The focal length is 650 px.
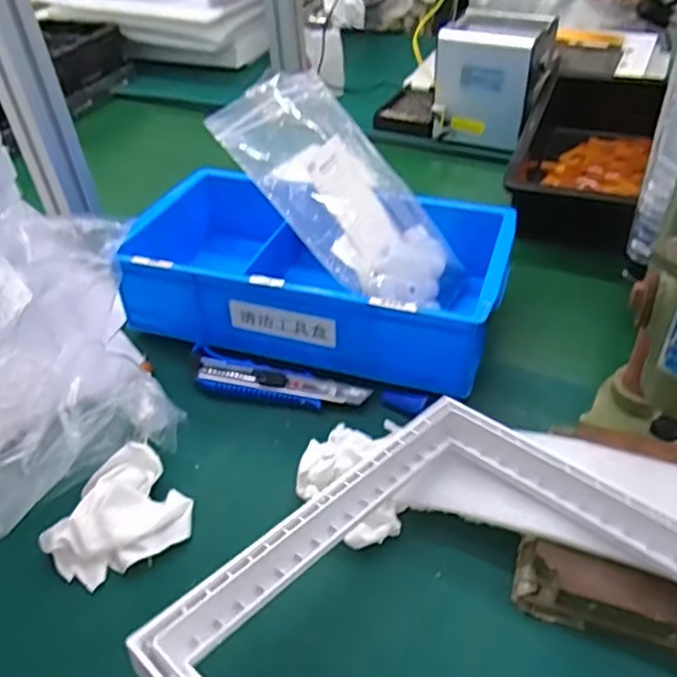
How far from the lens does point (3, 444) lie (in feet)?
1.750

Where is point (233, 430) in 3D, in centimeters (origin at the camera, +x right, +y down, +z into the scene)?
(-8.9, 7.8, 55.3)

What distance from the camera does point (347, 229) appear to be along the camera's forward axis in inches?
23.19

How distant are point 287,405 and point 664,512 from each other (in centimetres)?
29.7

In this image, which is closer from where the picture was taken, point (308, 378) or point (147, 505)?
point (147, 505)

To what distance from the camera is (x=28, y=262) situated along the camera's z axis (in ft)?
1.815

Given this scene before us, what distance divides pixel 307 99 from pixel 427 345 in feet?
0.843

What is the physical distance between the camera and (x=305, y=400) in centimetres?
55.8

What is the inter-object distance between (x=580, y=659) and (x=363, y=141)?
475 mm

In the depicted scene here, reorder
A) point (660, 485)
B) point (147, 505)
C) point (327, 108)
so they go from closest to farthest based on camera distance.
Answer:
point (660, 485) → point (147, 505) → point (327, 108)

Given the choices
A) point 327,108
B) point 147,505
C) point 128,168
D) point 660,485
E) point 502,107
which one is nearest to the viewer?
point 660,485

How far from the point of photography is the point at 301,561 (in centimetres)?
39.0

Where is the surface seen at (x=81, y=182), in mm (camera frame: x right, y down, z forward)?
(-266, -161, 675)

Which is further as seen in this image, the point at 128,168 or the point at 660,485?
the point at 128,168

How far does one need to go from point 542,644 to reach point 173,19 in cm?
103.9

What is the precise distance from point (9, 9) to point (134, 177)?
0.701 meters

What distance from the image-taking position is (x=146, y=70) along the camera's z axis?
3.750 feet

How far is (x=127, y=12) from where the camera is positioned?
3.383 feet

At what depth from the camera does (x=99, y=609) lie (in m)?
0.455

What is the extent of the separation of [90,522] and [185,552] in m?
0.072

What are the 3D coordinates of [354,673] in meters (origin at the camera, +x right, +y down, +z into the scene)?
(0.010, 0.208, 0.405)

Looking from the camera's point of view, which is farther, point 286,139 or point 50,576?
point 286,139

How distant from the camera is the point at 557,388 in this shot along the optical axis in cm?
55.5
